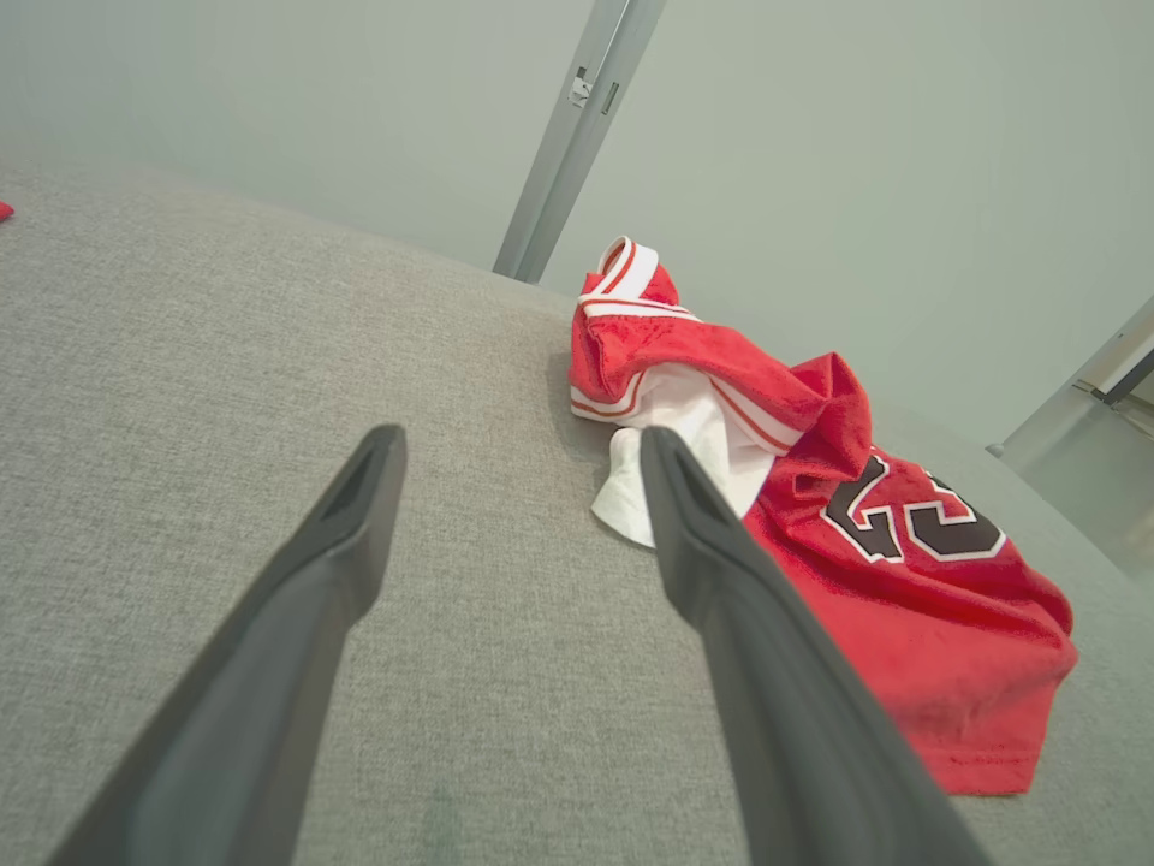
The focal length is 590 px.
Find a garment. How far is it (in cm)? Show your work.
Location: (944, 617)
Edge pixels: (574, 323), (1050, 699)
Apparent span = sqrt((1050 - 574)^2 + (699 - 323)^2) = 607 px
True span ≈ 27.5 cm
Depth = focal length * true span / apparent span = 590 * 27.5 / 607 = 26.7 cm
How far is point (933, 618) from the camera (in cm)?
25.0
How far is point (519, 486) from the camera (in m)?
0.25
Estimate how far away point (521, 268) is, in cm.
79.0
